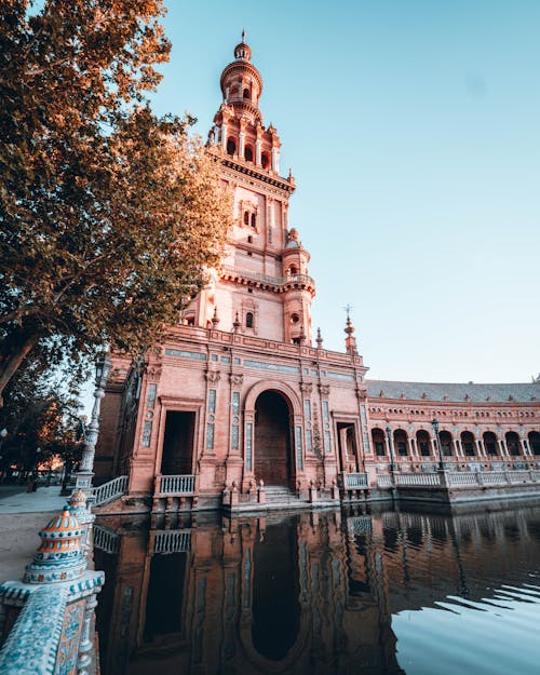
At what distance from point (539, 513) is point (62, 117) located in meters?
21.3

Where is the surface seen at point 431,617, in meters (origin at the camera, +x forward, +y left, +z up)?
(4.68, -2.27, -3.93)

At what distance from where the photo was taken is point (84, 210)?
9.34 meters

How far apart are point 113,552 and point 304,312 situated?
20887 mm

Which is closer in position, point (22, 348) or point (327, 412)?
point (22, 348)

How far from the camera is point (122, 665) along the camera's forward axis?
3568mm

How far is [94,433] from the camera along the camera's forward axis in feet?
32.0

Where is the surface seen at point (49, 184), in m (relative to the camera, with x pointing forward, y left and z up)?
(8.12, 5.39, 3.74)

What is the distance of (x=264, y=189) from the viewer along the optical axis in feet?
102

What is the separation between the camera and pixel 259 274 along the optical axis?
27.6 m

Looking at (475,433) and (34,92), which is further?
(475,433)

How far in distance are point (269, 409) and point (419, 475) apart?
990 centimetres

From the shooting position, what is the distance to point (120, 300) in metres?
10.9

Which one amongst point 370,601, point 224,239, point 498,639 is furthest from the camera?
point 224,239

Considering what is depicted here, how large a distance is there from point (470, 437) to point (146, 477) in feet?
133

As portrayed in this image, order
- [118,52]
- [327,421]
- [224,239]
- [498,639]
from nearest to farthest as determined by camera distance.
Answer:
[498,639], [118,52], [224,239], [327,421]

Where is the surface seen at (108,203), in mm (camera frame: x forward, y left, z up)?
(9281, 4502, 3734)

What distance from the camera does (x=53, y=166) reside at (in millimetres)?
8023

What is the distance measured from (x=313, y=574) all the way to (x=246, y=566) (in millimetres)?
1458

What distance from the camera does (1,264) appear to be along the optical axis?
7.73 metres

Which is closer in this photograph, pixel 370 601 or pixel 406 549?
pixel 370 601

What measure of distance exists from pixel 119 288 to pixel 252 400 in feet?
33.0

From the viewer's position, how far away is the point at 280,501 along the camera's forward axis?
55.2 ft
